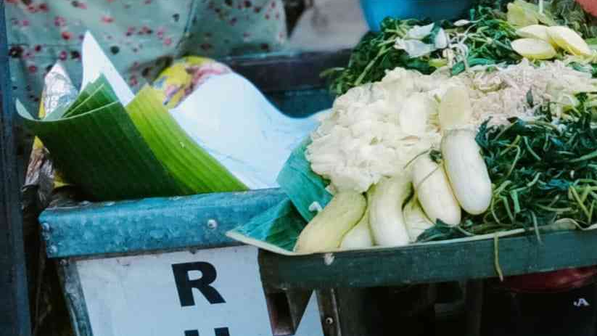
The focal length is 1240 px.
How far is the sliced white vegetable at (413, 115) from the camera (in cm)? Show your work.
Opposite edges: (419, 93), (419, 137)
Real span ~ 7.0 cm
Span in pixels = 137 - 93 = 44 px
Depth = focal length * real span / span in pixels = 1240 * 7.0 / 44 = 197.3 cm
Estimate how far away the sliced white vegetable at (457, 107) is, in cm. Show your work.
Opposite edges: (455, 86), (455, 130)
Real span ~ 6.9 cm
Span in pixels = 130 - 86 = 44 px
Depth = focal length * real span / span in pixels = 1240 * 6.9 / 44 = 194.5 cm
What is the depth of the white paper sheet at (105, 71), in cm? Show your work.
Opposite edges: (84, 36), (131, 101)
Real span ~ 14.3 cm
Span in pixels = sqrt((131 - 84)**2 + (101 - 36)**2) = 80 px
Depth = focal length * real span / span in pixels = 1240 * 14.3 / 80 = 221.7 cm
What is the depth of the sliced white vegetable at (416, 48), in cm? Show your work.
Opposite edges: (394, 45), (432, 50)
Real span ~ 7.0 cm
Span in pixels = sqrt((432 - 394)**2 + (50 - 45)**2) = 38 px
Depth = focal length * real span / span in pixels = 1240 * 7.0 / 38 = 228.4 cm
